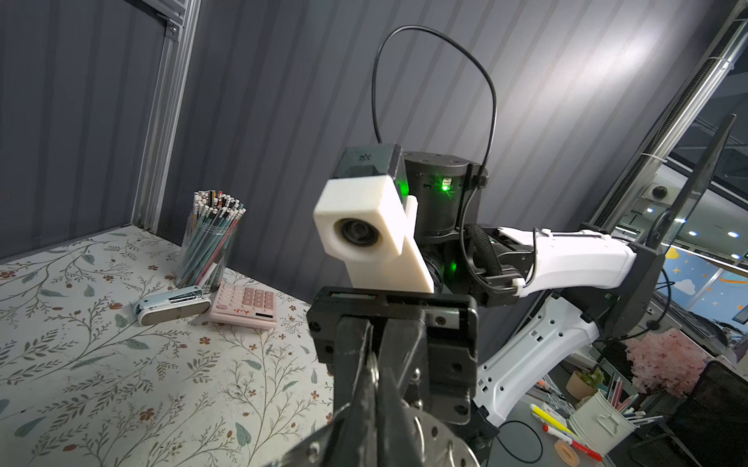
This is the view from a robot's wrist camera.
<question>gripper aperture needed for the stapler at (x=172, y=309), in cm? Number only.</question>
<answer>5.0</answer>
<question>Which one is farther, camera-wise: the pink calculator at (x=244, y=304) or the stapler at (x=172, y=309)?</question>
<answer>pink calculator</answer>
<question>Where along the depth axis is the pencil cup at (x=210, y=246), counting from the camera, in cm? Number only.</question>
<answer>51.0</answer>
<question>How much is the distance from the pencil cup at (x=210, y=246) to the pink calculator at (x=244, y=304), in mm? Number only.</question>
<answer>127</answer>
